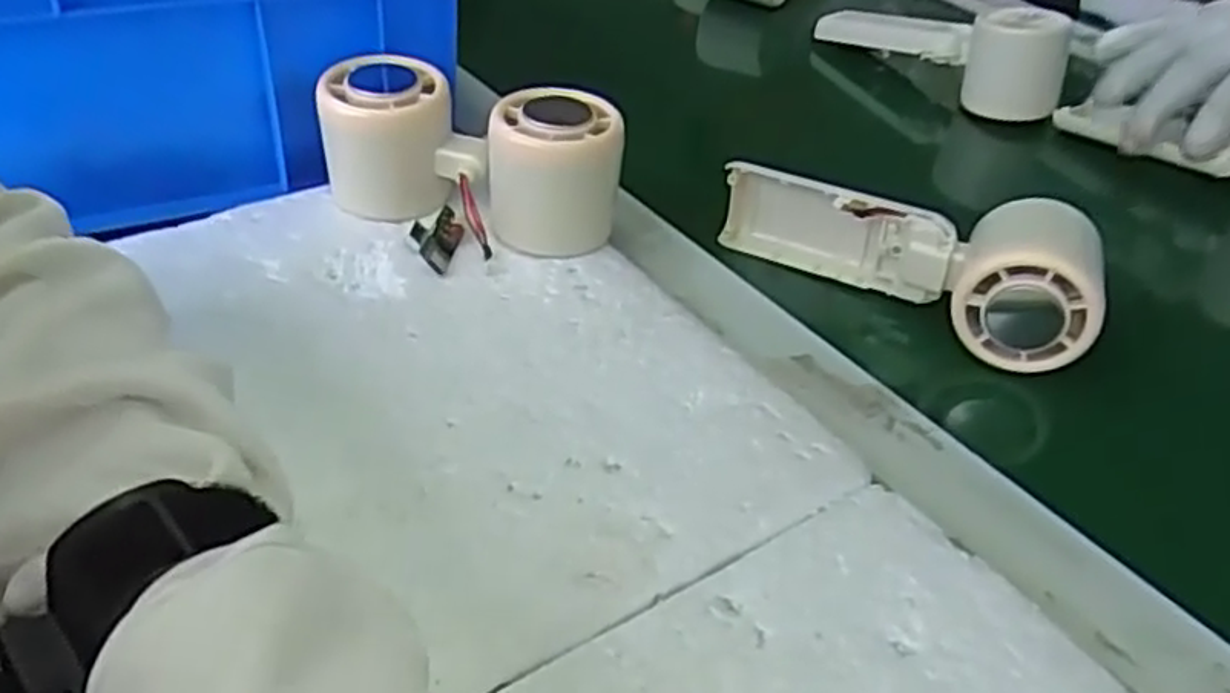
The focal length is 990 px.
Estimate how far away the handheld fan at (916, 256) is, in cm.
42.5
